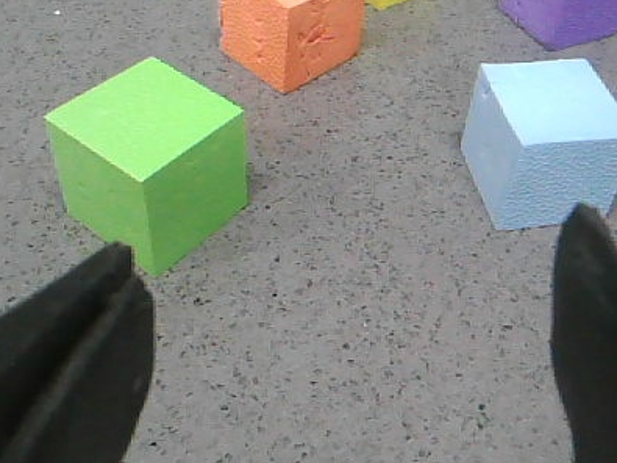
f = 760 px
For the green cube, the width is 9 centimetres.
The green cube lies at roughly 32 centimetres from the camera.
